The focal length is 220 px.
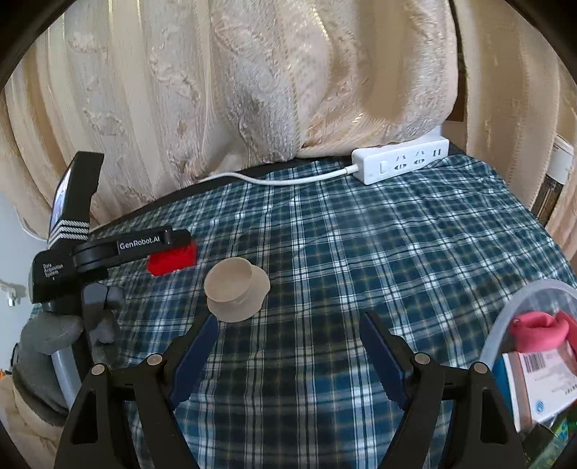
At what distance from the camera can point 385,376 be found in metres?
0.074

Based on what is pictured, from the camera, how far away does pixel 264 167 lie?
362 millimetres

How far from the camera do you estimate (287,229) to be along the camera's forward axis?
253 mm

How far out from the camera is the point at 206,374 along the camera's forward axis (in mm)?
155

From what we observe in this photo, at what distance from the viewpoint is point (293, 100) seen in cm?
24.5

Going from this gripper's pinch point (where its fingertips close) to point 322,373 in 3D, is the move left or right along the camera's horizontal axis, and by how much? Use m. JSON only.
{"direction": "right", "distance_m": 0.022}

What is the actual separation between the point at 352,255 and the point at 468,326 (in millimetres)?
128

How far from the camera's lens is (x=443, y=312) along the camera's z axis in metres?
0.144

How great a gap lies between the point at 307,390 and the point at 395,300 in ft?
0.324

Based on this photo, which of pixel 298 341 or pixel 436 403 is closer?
pixel 436 403

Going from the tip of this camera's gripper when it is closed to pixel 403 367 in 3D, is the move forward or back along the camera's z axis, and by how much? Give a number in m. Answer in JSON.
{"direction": "back", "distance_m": 0.064}

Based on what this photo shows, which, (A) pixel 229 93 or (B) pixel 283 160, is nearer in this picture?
(A) pixel 229 93

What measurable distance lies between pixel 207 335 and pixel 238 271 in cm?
10.6

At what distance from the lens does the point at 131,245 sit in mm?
133

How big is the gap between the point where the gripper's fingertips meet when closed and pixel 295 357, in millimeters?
48

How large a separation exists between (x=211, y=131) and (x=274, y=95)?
0.398 feet

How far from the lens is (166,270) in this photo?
0.245 metres

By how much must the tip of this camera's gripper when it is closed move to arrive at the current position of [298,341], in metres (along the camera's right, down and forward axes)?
(0.005, 0.031, 0.033)

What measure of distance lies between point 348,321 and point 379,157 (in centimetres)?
21.5

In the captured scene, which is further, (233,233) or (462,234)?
(233,233)

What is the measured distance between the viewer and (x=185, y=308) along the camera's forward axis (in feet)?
0.681

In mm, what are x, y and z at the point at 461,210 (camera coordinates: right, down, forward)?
(212, -54, 211)

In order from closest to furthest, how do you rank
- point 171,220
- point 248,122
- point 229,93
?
point 229,93 → point 248,122 → point 171,220

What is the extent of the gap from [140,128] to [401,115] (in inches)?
16.57

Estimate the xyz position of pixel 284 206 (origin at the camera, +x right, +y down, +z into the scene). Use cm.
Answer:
(-0.7, -6.1, 28.1)

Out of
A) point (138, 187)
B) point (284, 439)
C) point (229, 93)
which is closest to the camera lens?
point (284, 439)

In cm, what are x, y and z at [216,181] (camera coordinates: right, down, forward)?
(-13.8, -13.6, 38.4)
